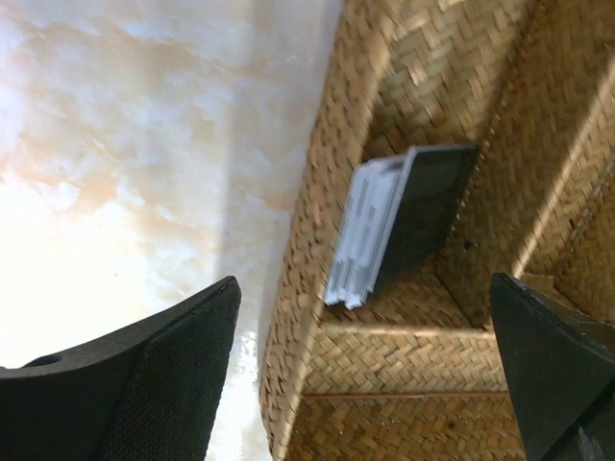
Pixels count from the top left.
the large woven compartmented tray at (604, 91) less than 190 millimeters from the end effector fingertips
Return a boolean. True
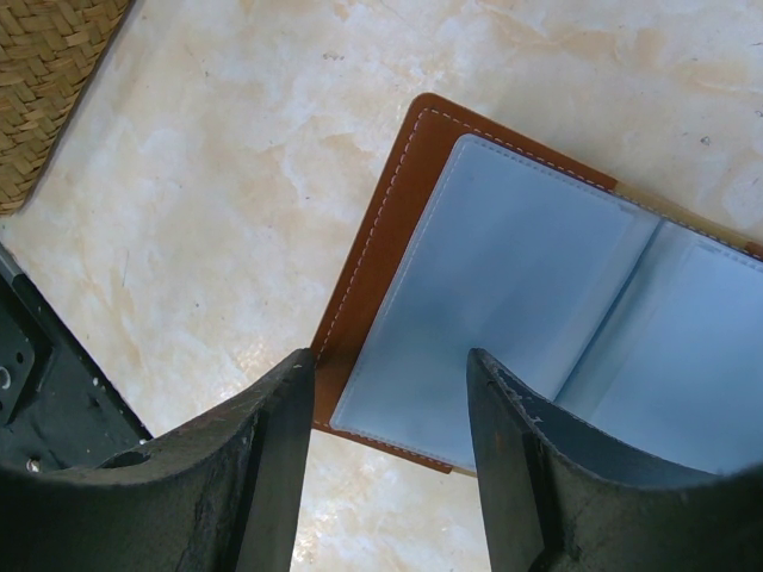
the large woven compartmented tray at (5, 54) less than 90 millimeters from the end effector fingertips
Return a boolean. False
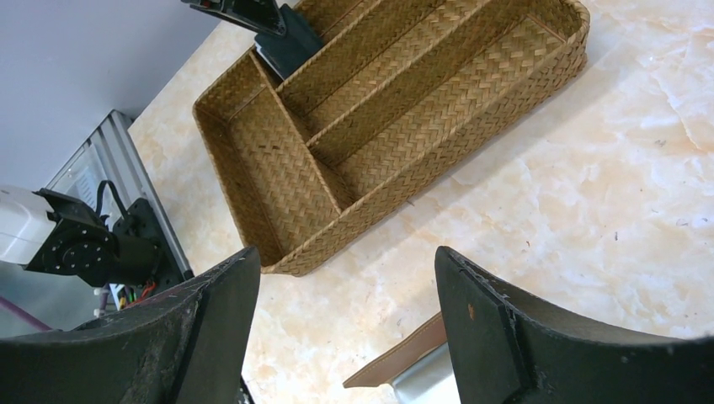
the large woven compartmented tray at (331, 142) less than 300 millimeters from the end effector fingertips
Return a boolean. True
